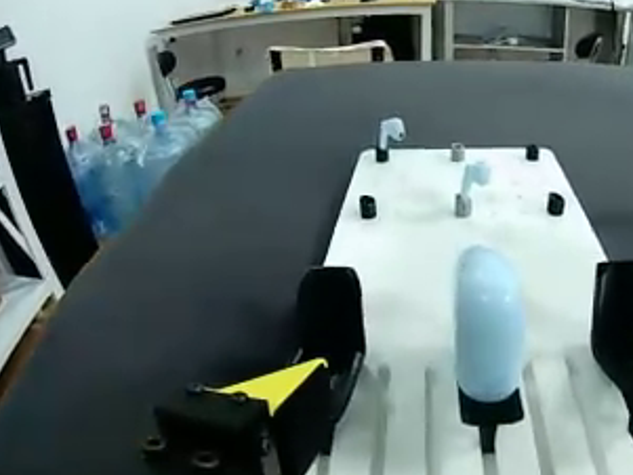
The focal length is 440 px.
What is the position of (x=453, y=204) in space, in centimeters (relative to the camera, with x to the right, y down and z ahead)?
(8.8, -2.1, 27.7)

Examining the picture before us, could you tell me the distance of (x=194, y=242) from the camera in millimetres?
305

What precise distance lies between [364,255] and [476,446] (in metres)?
0.13

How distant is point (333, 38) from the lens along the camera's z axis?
263.4 cm

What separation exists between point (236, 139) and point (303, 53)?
1.11 metres

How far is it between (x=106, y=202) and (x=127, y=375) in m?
1.74

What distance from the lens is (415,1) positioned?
1966mm

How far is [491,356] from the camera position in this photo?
0.13 metres

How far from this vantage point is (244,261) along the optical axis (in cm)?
27.7

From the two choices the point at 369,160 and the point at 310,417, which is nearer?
the point at 310,417

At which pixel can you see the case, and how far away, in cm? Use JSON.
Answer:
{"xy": [488, 318], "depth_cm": 12.6}

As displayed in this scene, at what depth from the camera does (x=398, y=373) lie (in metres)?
0.18

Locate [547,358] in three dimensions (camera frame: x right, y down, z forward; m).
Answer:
(0.094, 0.054, 0.165)

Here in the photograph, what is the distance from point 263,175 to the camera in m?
0.37

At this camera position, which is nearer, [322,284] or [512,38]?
[322,284]

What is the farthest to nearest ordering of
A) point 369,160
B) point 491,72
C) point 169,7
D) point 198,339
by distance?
point 169,7, point 491,72, point 369,160, point 198,339

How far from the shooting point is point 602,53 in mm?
2012

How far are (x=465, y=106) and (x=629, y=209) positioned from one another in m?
0.25
